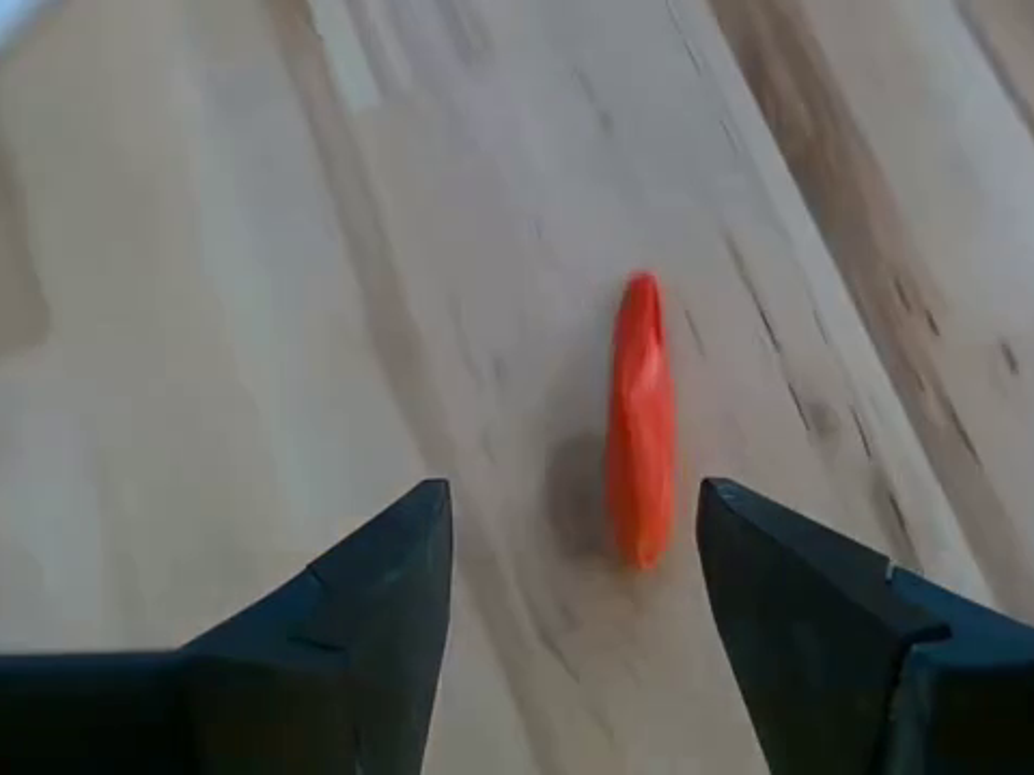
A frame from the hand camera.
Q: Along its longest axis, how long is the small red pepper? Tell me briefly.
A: 61 millimetres or so.
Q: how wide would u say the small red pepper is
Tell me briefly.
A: I'd put it at 13 millimetres.
